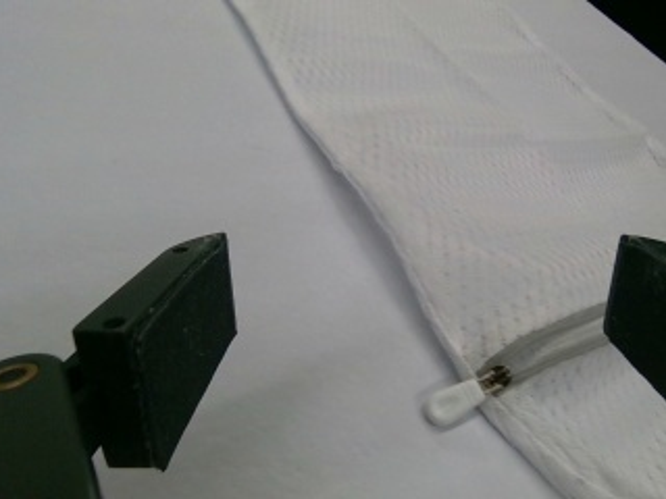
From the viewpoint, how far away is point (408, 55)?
1.031ft

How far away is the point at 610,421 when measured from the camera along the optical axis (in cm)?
17.2

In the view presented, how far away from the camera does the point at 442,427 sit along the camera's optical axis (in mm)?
150

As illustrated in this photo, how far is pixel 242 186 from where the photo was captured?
19.5cm

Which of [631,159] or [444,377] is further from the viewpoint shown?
[631,159]

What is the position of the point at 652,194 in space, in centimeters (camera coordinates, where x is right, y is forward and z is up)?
(22.1, 29.2, 3.8)

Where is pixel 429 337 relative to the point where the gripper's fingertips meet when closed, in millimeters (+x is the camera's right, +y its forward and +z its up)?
(17, 59, -26)

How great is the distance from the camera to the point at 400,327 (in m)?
0.17

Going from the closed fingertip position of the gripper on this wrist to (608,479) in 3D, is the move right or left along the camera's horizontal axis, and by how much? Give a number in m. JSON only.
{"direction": "right", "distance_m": 0.082}

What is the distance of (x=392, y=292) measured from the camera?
18.0 cm

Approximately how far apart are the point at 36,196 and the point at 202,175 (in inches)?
2.27

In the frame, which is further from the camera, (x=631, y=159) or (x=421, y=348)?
(x=631, y=159)

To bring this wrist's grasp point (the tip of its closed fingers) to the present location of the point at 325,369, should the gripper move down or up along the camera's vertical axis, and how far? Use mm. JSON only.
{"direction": "down", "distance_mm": 33}

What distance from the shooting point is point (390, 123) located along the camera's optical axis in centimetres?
25.3

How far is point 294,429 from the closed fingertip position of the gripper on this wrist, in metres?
0.06

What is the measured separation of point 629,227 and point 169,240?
0.26 metres

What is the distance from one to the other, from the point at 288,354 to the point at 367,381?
2.8cm

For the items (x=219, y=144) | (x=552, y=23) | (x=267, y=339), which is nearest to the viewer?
(x=267, y=339)

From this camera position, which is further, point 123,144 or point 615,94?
point 615,94

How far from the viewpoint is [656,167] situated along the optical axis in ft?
1.05

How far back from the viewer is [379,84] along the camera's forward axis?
0.28 m

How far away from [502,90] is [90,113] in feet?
0.87

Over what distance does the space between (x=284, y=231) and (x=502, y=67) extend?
263 millimetres

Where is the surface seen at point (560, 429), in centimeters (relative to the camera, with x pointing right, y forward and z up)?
(8.6, 16.3, -6.9)

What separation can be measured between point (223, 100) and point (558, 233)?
18.6cm

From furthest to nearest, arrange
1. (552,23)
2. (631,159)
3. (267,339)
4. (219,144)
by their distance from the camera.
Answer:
(552,23) > (631,159) > (219,144) > (267,339)

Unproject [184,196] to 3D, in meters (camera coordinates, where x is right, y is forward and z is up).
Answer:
(-0.058, 0.184, 0.021)
